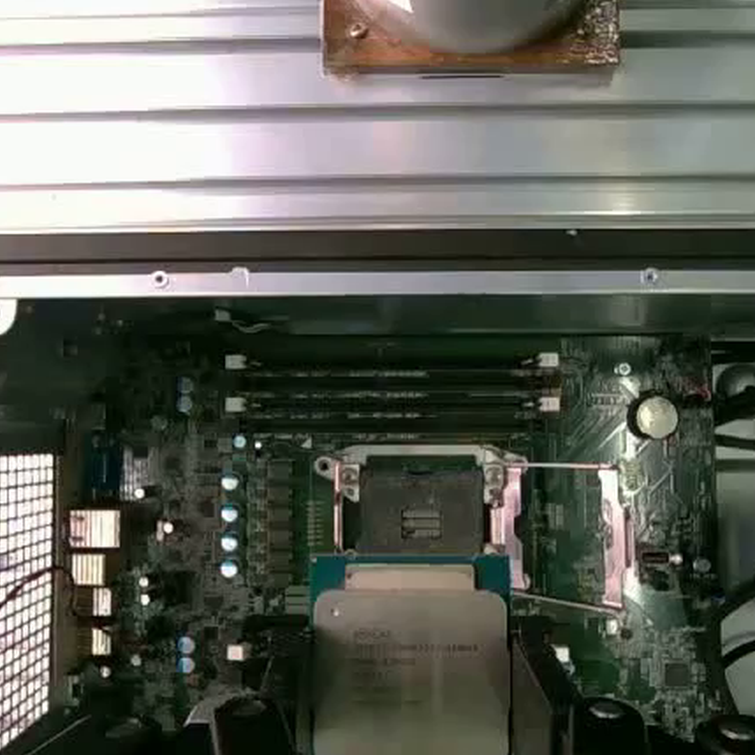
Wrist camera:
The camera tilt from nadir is 5°.
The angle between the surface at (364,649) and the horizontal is 4°.
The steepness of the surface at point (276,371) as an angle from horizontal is 8°.
